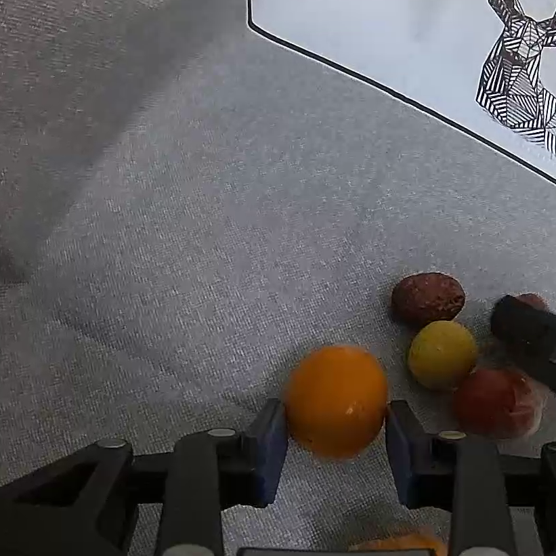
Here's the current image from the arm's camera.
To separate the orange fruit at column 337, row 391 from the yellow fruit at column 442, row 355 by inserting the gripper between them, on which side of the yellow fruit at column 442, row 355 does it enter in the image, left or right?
left
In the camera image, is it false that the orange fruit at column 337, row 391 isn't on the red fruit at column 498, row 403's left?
yes
